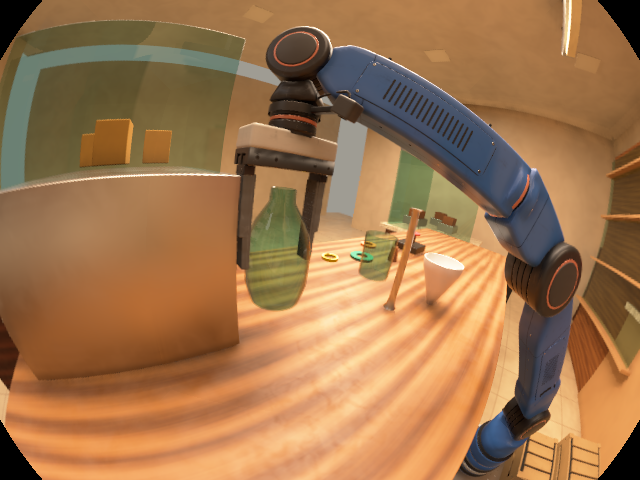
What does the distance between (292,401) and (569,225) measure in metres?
4.209

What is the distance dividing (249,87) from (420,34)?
336.2cm

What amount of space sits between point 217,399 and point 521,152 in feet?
14.071

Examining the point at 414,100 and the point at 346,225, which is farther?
the point at 346,225

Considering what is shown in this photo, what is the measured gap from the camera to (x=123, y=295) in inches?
6.72

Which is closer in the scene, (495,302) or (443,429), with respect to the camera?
(443,429)

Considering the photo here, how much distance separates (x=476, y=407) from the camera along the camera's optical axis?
0.203 m

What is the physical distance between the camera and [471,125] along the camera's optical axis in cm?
18.7

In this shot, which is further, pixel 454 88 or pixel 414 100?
pixel 454 88

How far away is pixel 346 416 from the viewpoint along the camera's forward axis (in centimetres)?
21.0

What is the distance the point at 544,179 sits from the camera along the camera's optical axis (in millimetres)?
2079

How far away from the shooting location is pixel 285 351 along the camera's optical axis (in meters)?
0.311

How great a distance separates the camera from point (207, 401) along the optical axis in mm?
193

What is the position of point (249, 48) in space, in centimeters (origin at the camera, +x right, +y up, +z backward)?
(-105.7, 287.1, -231.6)

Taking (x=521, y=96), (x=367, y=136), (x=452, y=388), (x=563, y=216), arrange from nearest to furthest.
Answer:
(x=452, y=388), (x=521, y=96), (x=563, y=216), (x=367, y=136)

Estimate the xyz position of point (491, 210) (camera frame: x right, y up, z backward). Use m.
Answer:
(0.222, 0.038, -0.224)

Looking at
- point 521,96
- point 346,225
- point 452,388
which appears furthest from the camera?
point 346,225

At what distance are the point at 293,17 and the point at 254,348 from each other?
9.827 ft

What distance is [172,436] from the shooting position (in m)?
0.131

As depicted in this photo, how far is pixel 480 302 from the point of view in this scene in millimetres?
530

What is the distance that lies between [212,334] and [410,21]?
2.842 meters

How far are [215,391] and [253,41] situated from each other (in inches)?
142.98

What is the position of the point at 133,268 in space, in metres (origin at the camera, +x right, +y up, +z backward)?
(-0.198, -0.030, -0.175)
